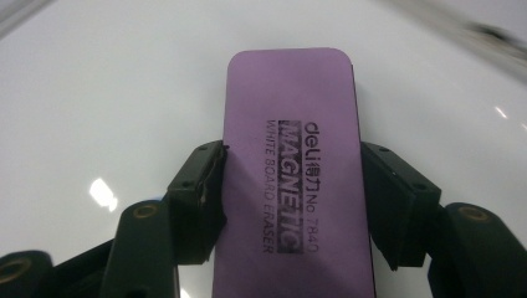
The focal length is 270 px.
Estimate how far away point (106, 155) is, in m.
0.133
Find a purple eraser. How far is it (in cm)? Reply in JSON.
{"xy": [293, 245], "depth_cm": 7.8}
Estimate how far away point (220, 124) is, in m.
0.134
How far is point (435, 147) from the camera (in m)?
0.122
